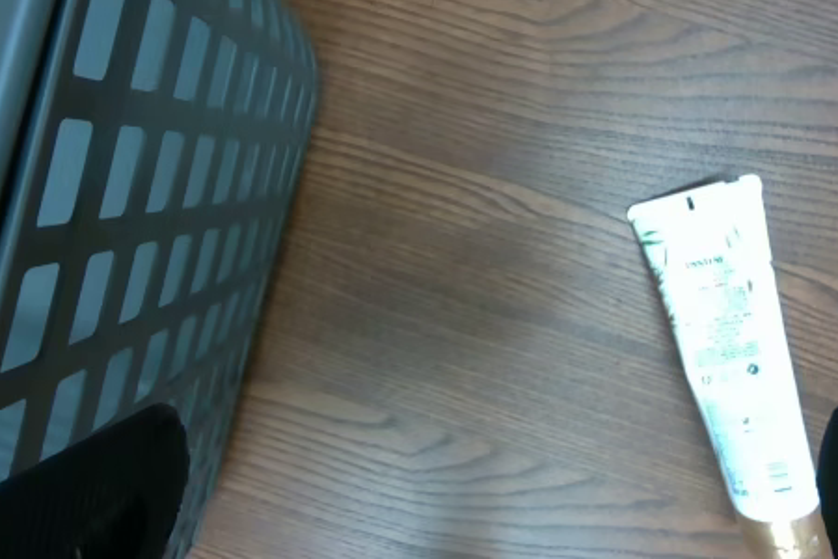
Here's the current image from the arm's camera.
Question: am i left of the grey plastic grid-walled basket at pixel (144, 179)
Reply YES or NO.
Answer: NO

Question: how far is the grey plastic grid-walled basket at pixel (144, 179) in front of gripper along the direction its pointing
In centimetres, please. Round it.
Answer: 9 cm

